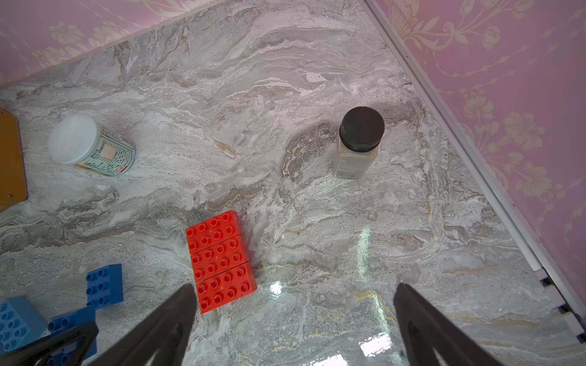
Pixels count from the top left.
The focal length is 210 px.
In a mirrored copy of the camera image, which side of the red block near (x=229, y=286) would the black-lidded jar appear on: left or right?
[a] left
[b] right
[a] left
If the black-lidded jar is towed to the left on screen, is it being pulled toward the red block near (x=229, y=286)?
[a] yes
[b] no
[a] yes
